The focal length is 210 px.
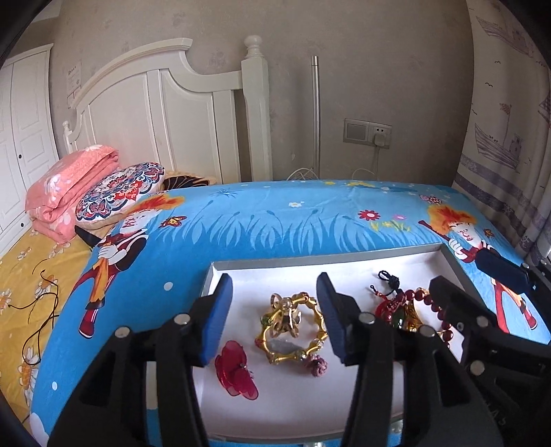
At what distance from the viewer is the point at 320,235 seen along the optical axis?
29.9 centimetres

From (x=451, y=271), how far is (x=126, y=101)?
48.72 inches

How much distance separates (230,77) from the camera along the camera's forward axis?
0.590 metres

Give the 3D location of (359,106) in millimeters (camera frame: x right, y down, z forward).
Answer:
(292, -415, 608)

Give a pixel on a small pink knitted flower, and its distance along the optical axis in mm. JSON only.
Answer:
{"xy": [317, 366], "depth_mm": 137}

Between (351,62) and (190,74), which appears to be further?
(190,74)

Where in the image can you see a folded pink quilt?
(65,189)

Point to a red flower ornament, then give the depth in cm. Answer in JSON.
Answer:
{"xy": [238, 375], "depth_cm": 12.1}

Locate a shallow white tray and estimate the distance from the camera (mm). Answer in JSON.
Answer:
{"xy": [241, 272], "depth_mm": 223}

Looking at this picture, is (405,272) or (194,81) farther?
(194,81)

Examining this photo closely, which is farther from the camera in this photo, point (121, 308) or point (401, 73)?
point (401, 73)

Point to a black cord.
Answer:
(56,301)

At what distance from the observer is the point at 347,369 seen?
144 millimetres

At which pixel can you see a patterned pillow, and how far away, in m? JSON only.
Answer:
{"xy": [121, 189], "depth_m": 0.520}

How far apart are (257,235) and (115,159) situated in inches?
41.85

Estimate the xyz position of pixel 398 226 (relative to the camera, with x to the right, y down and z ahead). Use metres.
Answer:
(0.203, 0.000, 0.307)

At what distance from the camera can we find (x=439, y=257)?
22.1 cm

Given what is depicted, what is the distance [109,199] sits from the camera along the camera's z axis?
490 mm

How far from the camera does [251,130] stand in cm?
67.8

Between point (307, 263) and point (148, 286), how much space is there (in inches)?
7.80

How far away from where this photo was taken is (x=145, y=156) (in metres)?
0.847

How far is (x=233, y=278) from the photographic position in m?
0.223

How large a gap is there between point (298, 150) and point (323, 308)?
0.730 m
